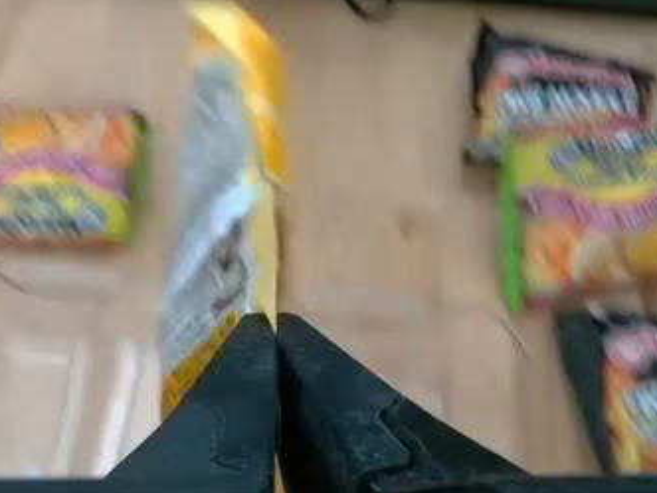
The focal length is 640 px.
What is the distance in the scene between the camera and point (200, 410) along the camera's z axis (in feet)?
0.219

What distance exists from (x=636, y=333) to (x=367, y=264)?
0.178m

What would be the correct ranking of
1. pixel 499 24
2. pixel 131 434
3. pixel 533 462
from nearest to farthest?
pixel 131 434 → pixel 533 462 → pixel 499 24

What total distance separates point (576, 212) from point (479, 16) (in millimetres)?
217

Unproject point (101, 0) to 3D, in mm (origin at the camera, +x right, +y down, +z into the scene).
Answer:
(-196, -213, 525)

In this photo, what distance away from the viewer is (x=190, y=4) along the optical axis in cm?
54.0

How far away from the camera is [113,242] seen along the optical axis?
0.432 metres

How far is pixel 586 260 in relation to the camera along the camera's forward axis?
46.3 cm

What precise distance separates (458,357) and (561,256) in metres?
0.096

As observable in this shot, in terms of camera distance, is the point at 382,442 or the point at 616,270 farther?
the point at 616,270

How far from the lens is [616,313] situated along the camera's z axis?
0.467m

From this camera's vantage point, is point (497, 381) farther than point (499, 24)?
No

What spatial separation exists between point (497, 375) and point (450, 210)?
12.3 centimetres

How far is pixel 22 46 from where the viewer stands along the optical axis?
496 mm

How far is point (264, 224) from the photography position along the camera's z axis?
0.115 meters

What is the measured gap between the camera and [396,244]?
484mm

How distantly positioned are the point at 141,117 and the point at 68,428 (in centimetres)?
22.8

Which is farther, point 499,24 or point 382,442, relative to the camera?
point 499,24

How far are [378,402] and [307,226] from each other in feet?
1.337

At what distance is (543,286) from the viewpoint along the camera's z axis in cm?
46.6

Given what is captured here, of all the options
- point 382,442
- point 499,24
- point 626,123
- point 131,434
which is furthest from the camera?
point 499,24

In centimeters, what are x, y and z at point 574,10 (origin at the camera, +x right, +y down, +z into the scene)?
(21.0, -20.5, 59.5)

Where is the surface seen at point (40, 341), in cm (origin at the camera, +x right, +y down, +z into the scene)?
(-19.6, 6.5, 41.1)
